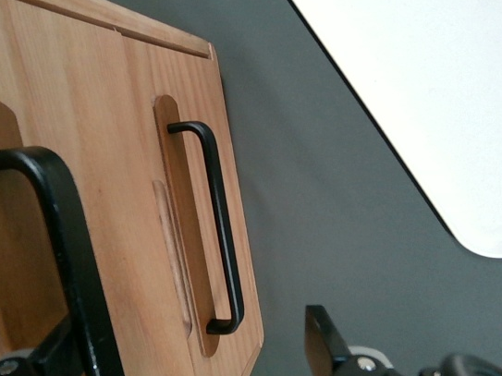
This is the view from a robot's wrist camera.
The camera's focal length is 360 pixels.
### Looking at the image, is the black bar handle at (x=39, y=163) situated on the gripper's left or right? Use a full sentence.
From the hand's current position, the black bar handle at (x=39, y=163) is to the left.

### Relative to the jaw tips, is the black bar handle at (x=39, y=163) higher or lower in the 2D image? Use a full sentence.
The black bar handle at (x=39, y=163) is higher in the 2D image.

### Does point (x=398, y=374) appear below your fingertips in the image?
Yes.

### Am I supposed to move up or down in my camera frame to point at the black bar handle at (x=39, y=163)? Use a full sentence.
To aim directly at the black bar handle at (x=39, y=163), the end effector must shift, in its own camera frame, up.

